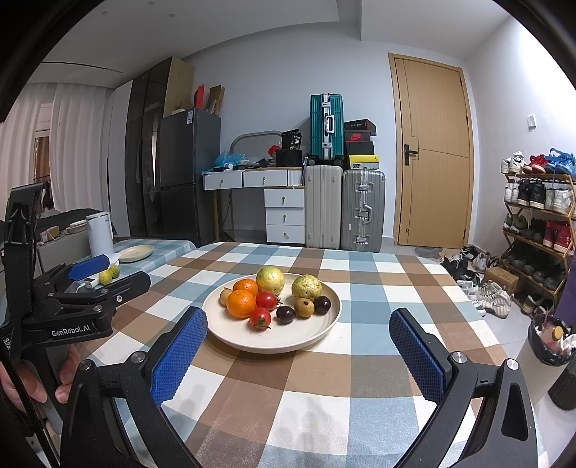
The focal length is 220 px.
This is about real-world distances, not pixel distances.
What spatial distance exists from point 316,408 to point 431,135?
257.5 cm

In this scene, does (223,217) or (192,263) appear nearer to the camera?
(192,263)

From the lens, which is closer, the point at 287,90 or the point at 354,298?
the point at 354,298

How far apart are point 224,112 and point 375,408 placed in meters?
2.851

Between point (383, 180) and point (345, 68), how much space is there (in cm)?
143.6

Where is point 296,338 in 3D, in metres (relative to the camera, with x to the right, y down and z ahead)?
(-0.002, 0.112, 0.262)

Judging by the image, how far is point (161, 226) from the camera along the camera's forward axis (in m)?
2.290

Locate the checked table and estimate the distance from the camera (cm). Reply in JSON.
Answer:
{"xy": [364, 287], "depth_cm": 40.0}

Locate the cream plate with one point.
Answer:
(316, 331)

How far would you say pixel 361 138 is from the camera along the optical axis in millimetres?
1716

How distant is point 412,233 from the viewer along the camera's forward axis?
221.2 centimetres

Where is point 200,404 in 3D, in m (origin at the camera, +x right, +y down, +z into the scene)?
(-0.094, 0.149, 0.159)

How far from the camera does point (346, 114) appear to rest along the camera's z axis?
195.6cm

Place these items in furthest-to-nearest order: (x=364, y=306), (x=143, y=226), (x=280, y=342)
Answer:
(x=143, y=226) > (x=364, y=306) > (x=280, y=342)

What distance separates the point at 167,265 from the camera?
499 mm

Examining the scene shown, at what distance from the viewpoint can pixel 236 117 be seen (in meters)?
2.163

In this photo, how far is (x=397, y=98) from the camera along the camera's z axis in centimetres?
177.8

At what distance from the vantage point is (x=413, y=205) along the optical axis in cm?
211.7

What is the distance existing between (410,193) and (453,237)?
0.757 meters
